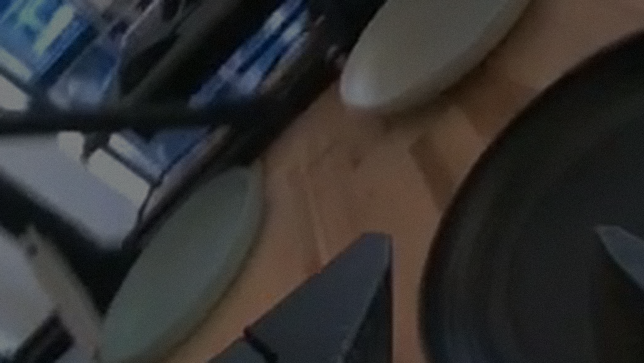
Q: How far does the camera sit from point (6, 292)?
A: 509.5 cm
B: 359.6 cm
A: B
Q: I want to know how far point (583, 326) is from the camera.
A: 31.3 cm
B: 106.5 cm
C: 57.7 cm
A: A
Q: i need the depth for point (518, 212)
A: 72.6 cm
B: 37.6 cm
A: B
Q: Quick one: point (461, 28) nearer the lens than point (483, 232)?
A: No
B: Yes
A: A
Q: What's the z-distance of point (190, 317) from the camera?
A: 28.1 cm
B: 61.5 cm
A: B
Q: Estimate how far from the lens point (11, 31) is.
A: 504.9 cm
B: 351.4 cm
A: B
